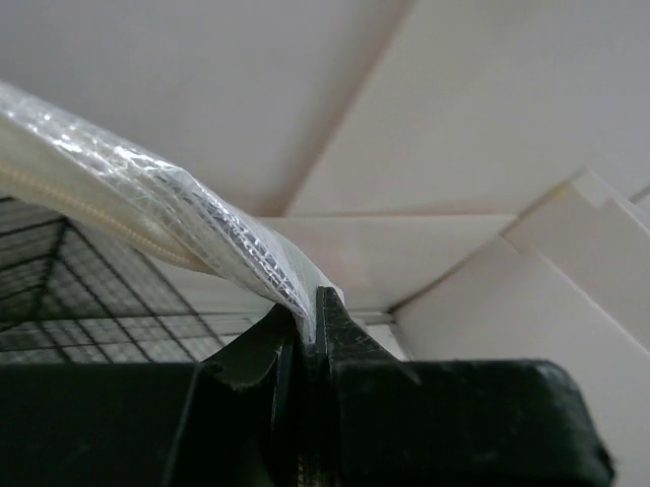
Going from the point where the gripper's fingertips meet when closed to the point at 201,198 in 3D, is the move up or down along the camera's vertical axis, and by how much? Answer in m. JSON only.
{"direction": "up", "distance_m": 0.030}

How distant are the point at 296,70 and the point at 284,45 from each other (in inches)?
1.10

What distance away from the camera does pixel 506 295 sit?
91.6 centimetres

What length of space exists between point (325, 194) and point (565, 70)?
34.1 cm

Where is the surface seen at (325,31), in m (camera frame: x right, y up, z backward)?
(-0.002, 0.198, -0.359)

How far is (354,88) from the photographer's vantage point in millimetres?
413

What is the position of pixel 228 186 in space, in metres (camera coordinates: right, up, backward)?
(-0.122, 0.077, -0.485)

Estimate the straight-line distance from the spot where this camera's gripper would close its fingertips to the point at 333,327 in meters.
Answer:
0.050

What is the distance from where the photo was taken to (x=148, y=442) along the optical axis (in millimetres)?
30

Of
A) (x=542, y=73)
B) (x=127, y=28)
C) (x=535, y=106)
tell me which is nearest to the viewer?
(x=127, y=28)

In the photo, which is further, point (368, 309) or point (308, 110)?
point (368, 309)

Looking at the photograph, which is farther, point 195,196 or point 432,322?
point 432,322

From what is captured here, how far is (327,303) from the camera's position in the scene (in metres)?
0.119

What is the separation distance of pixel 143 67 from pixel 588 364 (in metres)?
0.911

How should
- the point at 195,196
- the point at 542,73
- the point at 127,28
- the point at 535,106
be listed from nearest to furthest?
the point at 195,196 → the point at 127,28 → the point at 542,73 → the point at 535,106

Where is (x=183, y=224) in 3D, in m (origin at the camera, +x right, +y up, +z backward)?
(-0.039, 0.007, -0.108)

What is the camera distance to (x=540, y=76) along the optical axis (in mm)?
488

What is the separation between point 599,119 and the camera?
2.131ft

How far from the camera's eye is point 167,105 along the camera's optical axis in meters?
0.376

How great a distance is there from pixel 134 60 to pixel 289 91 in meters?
0.142

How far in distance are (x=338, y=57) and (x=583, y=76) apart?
0.362 meters

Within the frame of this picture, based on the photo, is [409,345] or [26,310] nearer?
[26,310]

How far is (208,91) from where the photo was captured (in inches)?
14.85

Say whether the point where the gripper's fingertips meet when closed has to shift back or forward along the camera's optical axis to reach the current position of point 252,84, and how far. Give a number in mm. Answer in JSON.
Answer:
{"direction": "forward", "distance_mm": 234}

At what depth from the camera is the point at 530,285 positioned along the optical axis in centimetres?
88.6

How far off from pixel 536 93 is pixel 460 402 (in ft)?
1.951

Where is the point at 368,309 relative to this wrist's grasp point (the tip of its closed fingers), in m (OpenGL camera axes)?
(0.108, -0.139, -0.866)
